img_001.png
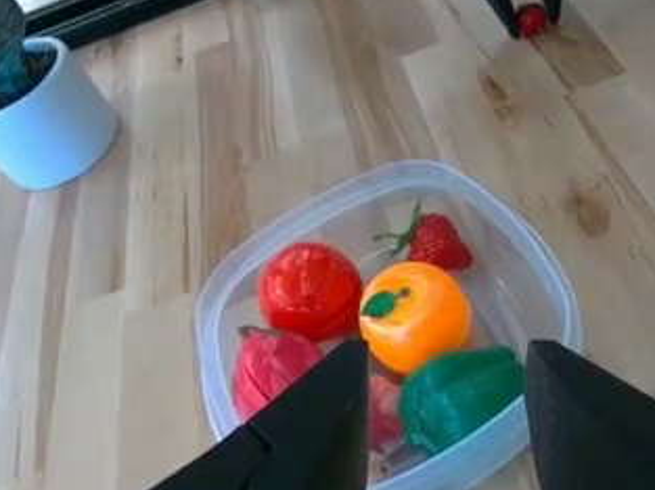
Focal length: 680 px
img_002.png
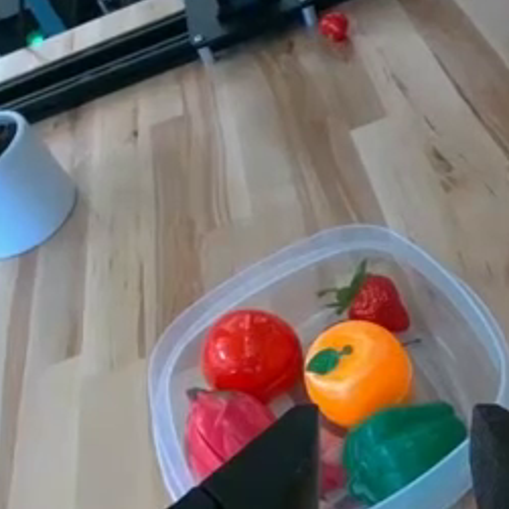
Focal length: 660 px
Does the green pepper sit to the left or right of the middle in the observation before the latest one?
right

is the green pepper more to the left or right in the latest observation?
right

